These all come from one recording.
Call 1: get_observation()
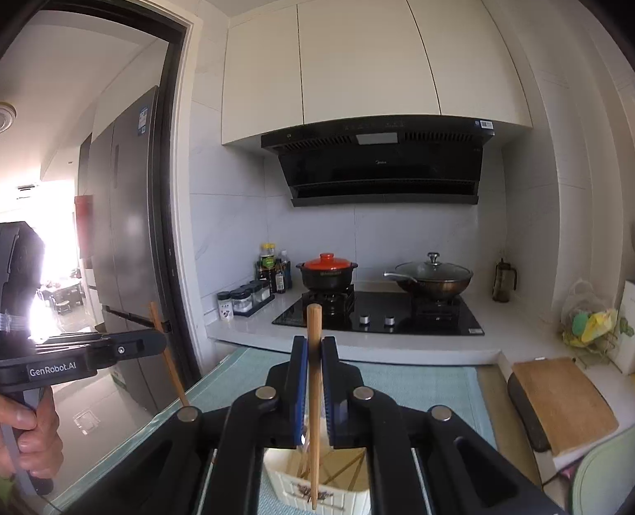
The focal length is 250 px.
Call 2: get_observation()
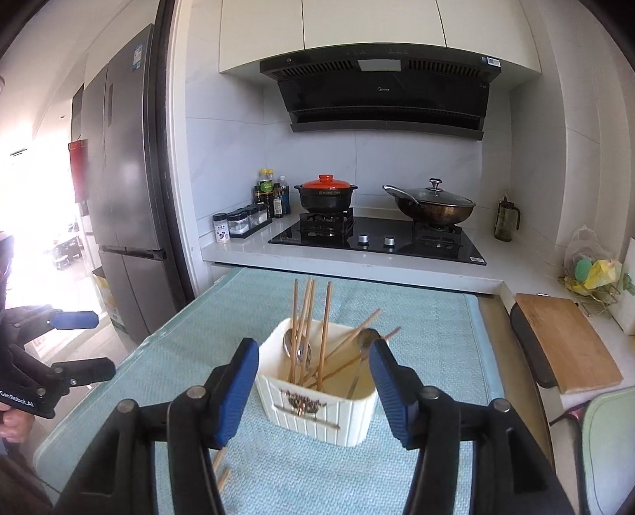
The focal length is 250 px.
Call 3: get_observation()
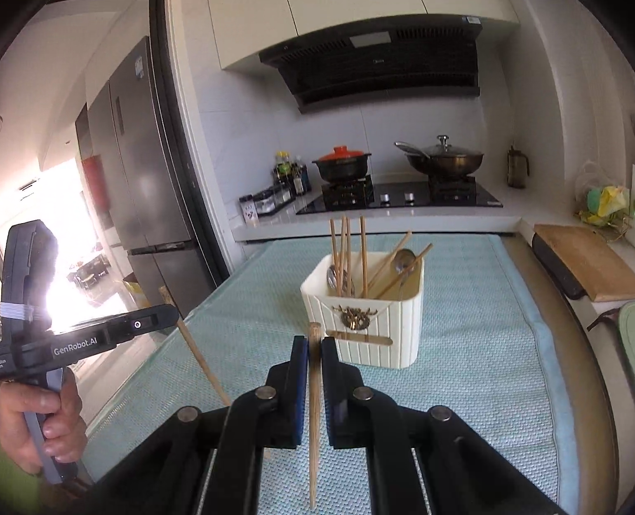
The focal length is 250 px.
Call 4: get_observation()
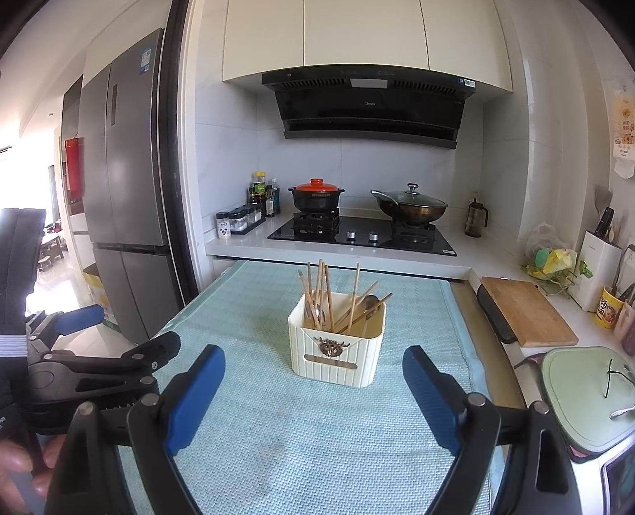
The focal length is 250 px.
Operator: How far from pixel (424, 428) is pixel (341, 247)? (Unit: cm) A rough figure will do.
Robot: Roughly 68cm
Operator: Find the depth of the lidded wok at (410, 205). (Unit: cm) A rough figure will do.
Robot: Roughly 92cm
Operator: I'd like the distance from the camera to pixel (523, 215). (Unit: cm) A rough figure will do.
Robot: Roughly 72cm
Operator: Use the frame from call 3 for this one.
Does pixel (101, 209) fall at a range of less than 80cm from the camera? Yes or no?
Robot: No
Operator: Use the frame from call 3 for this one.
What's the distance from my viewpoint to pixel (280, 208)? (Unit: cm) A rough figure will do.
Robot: Roughly 111cm
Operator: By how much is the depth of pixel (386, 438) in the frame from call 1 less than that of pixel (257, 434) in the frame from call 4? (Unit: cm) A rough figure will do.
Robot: 27cm
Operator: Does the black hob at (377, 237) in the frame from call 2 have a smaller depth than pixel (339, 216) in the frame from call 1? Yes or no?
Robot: Yes
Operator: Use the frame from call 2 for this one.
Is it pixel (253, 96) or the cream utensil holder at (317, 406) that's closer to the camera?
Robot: The cream utensil holder at (317, 406)
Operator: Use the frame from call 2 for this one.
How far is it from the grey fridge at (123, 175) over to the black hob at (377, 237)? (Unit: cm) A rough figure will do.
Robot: Roughly 112cm
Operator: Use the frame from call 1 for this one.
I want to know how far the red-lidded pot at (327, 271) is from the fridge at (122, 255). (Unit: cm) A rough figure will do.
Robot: Roughly 96cm
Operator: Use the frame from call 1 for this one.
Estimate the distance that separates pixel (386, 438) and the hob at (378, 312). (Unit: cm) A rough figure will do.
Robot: Roughly 93cm
